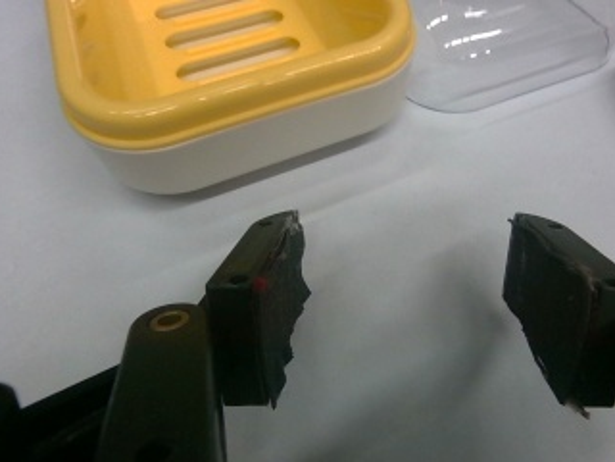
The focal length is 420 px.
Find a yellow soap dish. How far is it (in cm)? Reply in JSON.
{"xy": [220, 79], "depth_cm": 9.7}
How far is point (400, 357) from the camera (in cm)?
10.6
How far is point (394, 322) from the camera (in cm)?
11.0
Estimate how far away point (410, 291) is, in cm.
11.5
